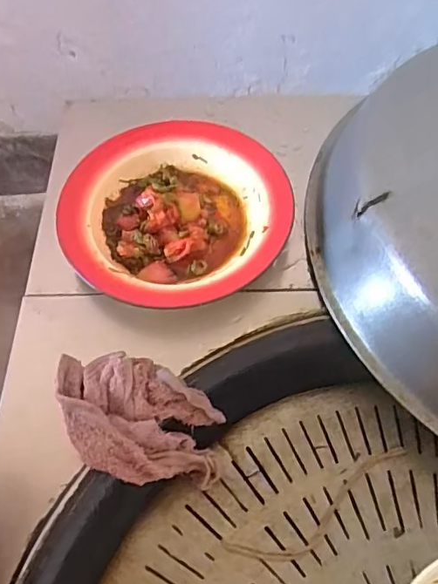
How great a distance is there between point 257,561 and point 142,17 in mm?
1044

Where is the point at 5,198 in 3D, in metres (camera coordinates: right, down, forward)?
(-0.601, -0.265, 1.471)

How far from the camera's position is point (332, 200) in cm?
52.0

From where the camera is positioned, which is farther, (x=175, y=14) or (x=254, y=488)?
(x=175, y=14)

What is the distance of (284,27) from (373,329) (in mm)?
901

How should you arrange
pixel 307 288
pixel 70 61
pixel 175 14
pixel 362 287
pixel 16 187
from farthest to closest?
pixel 16 187 > pixel 70 61 > pixel 175 14 > pixel 307 288 > pixel 362 287

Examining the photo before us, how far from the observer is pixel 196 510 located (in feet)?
1.424

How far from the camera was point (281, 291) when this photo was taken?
0.509 metres

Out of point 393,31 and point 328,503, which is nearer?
point 328,503

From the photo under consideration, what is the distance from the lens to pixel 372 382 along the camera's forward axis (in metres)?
0.495

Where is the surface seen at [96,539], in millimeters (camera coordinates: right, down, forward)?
(-101, 204, 435)

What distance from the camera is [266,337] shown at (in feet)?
1.582

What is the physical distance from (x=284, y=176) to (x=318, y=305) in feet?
0.446

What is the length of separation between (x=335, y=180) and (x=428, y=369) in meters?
0.222

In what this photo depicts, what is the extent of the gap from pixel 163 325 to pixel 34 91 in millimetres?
975

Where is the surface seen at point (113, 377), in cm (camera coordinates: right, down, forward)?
(-8.8, 7.2, 43.6)

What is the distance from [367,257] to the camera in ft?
1.471

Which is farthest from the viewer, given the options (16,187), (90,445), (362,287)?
(16,187)

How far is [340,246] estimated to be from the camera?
1.566 feet

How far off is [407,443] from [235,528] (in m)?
0.169

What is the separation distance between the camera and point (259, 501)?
43.7 centimetres

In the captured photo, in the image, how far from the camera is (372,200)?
45.8 cm

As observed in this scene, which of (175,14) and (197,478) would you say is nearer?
(197,478)
